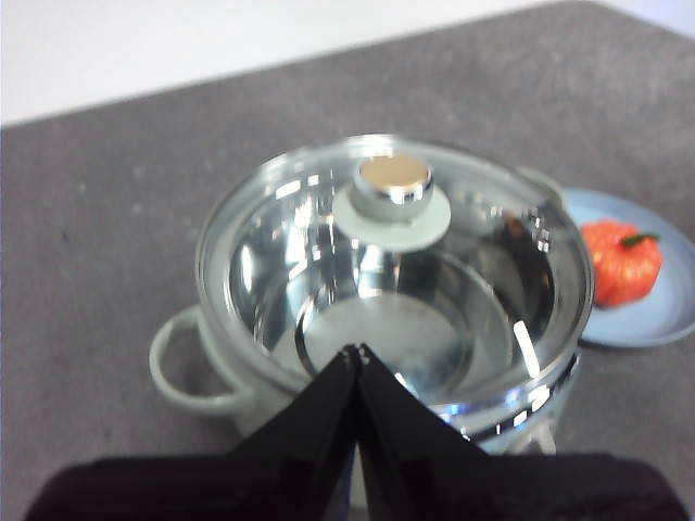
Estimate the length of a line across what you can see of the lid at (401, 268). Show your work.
Physical size ≈ 23.7 cm
Edges: (199, 248), (591, 288)
Size in pixels = sqrt((591 - 199)^2 + (288 - 248)^2) = 394 px
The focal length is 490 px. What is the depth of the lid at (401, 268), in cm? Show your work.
Distance from the camera = focal length * physical size / size in pixels = 490 * 23.7 / 394 = 29.5 cm
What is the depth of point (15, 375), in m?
0.41
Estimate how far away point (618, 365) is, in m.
0.41
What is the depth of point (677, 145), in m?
0.64
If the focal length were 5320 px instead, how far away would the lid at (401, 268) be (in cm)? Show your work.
Distance from the camera = focal length * physical size / size in pixels = 5320 * 23.7 / 394 = 320.0 cm
